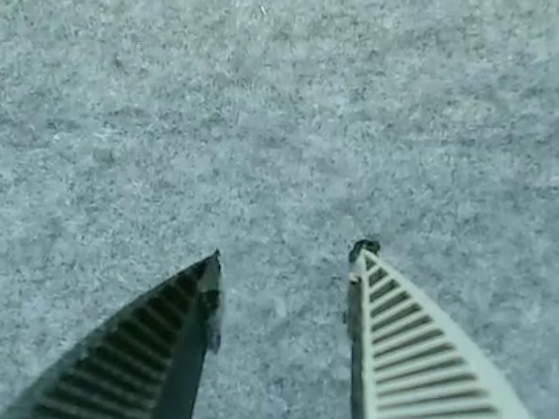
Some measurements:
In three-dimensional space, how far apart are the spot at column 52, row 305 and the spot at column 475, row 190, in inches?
5.0
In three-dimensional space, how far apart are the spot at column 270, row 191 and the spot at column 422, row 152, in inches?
1.8
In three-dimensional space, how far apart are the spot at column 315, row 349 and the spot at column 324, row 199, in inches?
1.7
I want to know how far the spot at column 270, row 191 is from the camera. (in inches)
6.9
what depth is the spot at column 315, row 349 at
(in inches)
6.5
